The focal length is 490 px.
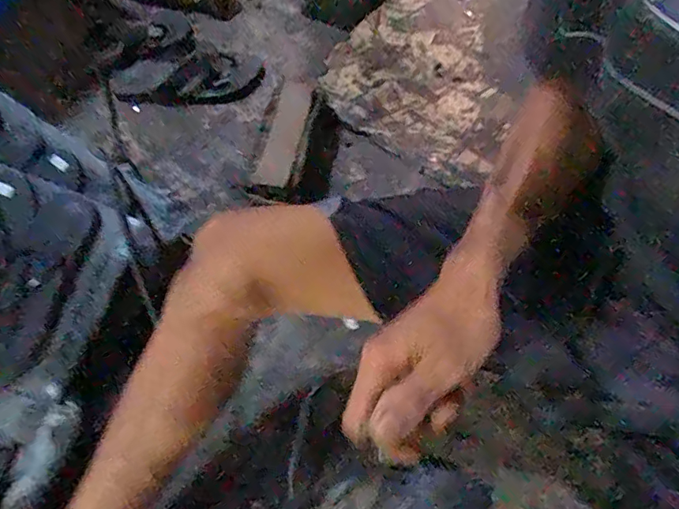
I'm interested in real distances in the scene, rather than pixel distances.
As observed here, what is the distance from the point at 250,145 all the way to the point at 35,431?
46.6 centimetres

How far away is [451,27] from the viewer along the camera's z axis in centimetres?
86.7

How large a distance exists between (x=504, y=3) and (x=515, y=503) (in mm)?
805

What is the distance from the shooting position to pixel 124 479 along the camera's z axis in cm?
49.6

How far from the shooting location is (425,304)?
1.098 ft

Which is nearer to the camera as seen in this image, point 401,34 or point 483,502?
point 483,502

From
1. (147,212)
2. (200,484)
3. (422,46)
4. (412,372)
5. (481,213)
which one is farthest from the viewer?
(422,46)

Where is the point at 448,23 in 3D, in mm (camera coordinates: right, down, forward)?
(195, -416, 872)

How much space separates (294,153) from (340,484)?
0.46 m

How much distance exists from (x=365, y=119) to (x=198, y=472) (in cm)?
55.9

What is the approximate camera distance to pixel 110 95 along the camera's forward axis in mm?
820

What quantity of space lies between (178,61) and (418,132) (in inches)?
17.54

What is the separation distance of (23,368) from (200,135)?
43.6cm

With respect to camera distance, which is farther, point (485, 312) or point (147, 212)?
point (147, 212)

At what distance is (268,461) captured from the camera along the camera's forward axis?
567 millimetres

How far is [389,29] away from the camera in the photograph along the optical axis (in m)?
0.85

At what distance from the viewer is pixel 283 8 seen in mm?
928

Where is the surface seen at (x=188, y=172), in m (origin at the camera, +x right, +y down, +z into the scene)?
(-0.236, -0.128, 0.752)

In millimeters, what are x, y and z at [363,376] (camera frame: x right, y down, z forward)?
(16, 80, 321)

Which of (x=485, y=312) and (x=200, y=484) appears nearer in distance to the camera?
(x=485, y=312)

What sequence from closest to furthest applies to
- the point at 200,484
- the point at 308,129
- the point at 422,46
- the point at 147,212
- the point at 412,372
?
1. the point at 412,372
2. the point at 200,484
3. the point at 147,212
4. the point at 308,129
5. the point at 422,46

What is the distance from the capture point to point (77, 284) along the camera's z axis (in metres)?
0.53

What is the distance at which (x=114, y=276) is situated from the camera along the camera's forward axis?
1.814 ft
